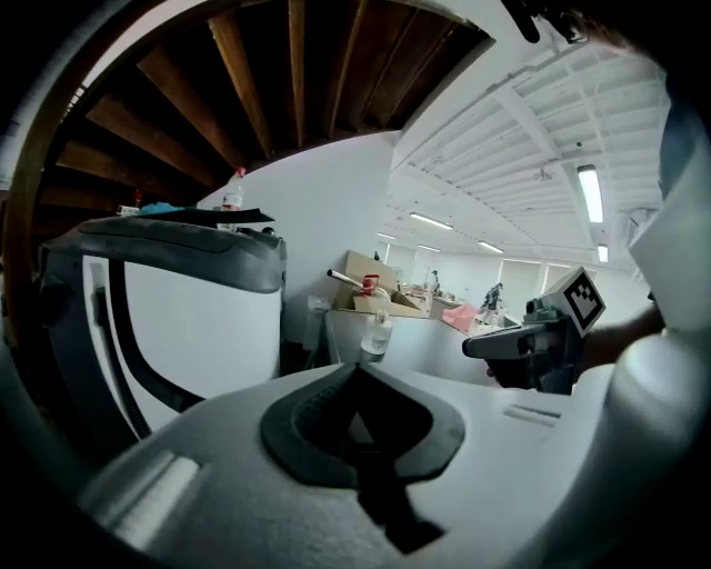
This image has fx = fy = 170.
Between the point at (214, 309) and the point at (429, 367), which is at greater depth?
The point at (429, 367), it's more distant.
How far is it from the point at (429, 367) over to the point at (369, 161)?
Approximately 5.9 ft.
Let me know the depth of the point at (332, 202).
Close to 4.9 ft.
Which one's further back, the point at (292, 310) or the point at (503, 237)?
The point at (503, 237).
